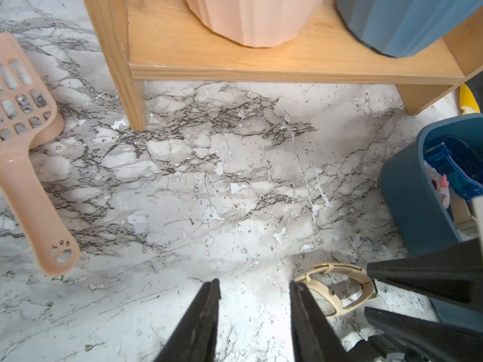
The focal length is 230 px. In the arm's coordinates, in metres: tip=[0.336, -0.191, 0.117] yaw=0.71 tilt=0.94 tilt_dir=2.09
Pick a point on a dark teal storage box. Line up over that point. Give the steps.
Dark teal storage box: pixel (427, 228)
Going straight down, the gripper lands at: (219, 286)
Error right in the image ≈ 0.182 m
Error up in the image ≈ 0.044 m
Image right, in the arm's axes = (cos(yaw), sin(yaw)) = (cos(0.71), sin(0.71)) = (0.758, 0.652)
Image up, in the arm's axes = (-sin(yaw), cos(yaw)) = (-0.652, 0.758)
Move = error right × image right + error up × image up = 0.182 × (0.758, 0.652) + 0.044 × (-0.652, 0.758) = (0.109, 0.152) m
New position = tip + move = (0.336, -0.191) + (0.109, 0.152) = (0.445, -0.039) m
Distance to move = √(0.109² + 0.152²) = 0.187 m
Lined up before the move (within 0.02 m)? 0.187 ≥ 0.02, so no
